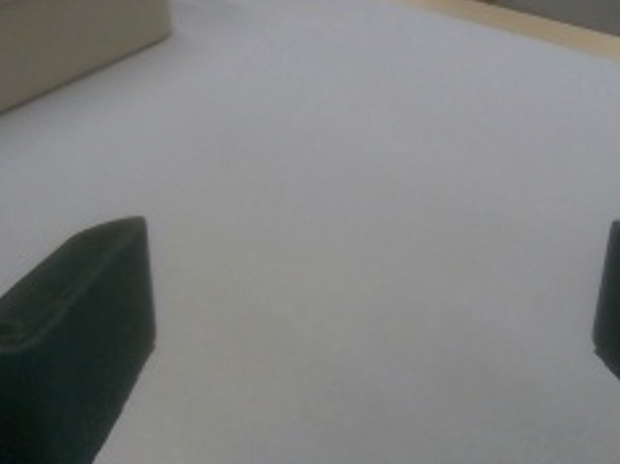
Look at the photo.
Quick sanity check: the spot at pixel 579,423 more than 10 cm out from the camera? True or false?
True
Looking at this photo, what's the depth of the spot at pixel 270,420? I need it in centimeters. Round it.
It's 22 cm away.
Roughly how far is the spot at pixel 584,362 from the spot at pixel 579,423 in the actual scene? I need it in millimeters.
My estimate is 30 mm.
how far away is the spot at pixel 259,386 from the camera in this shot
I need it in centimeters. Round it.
Close to 23 cm.
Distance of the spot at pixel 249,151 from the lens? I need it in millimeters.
Roughly 355 mm.
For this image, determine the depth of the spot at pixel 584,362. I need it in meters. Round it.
Roughly 0.24 m from the viewpoint.
